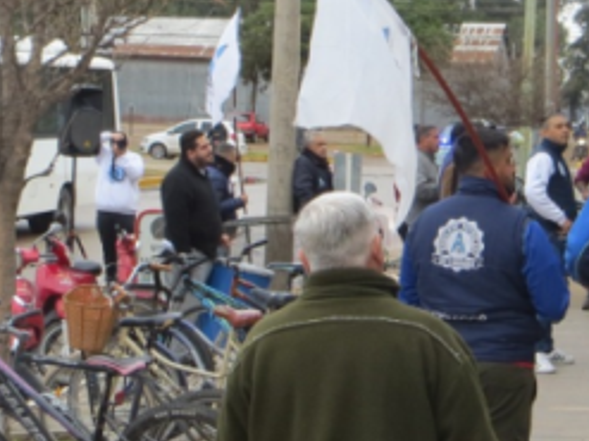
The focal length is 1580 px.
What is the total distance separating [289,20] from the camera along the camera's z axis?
43.5 ft

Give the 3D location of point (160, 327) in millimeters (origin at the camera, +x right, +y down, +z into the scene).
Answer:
(-696, 564, 8392)

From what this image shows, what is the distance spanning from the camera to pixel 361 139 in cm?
6210

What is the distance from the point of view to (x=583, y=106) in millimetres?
75018

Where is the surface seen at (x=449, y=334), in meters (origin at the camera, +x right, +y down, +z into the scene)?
(0.36, 0.26, 3.62)

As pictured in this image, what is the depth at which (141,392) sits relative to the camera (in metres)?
7.52

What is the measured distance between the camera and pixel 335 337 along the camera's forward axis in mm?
3553

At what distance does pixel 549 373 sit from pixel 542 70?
3738 cm

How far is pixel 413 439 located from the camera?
353cm

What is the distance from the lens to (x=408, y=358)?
3512mm

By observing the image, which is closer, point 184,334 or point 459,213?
point 459,213

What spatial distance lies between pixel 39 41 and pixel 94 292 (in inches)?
55.7

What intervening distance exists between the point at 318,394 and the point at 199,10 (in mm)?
77307

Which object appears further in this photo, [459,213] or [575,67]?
[575,67]

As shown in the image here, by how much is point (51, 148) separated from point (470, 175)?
21539 mm

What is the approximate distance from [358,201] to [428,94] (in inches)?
2100

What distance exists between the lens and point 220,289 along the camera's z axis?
10750mm

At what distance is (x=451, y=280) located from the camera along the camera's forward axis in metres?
5.86

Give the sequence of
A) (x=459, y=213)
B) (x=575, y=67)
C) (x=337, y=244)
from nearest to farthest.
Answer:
1. (x=337, y=244)
2. (x=459, y=213)
3. (x=575, y=67)

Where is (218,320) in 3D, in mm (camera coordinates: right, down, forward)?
(-486, 645, 10256)

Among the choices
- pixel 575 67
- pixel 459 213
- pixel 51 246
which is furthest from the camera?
pixel 575 67

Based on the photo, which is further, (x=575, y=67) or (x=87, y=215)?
(x=575, y=67)

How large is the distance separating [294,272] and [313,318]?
20.6 ft
